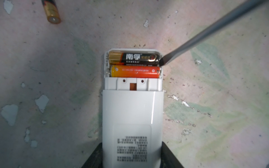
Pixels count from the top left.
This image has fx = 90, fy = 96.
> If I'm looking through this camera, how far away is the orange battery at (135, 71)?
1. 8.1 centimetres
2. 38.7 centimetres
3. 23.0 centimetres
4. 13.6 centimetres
1.
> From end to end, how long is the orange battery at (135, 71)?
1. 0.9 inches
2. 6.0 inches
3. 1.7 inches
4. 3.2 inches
3.
